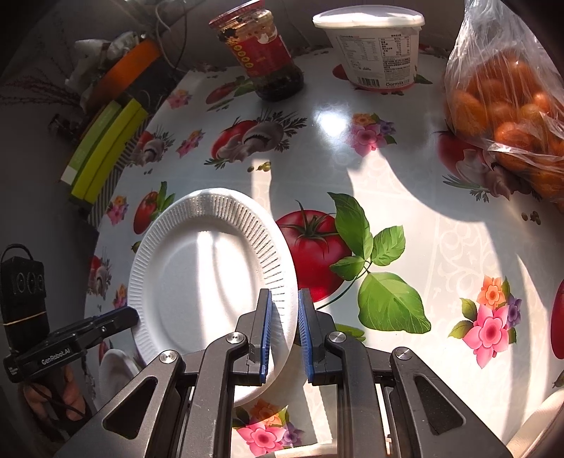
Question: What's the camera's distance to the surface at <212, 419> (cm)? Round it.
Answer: about 4 centimeters

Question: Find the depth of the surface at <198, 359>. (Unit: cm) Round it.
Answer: about 7 centimeters

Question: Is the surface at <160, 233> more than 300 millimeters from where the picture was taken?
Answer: nope

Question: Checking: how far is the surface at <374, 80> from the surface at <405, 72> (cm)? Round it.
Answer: about 4 centimeters

